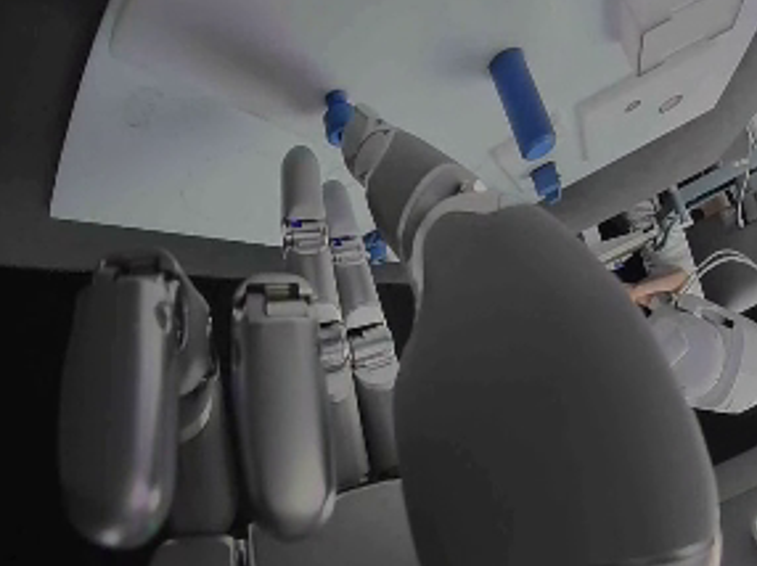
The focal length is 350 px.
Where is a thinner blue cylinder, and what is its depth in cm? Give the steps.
Location: (512, 72)
Opposite edges: (503, 50), (542, 155)
Apparent span = √((542 - 503)² + (155 - 50)²) = 112 px
True span ≈ 4.1 cm
Distance = focal length · true span / apparent span = 350 · 4.1 / 112 = 12.8 cm
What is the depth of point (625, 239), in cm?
151.0
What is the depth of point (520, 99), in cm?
13.4
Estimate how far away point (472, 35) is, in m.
0.14
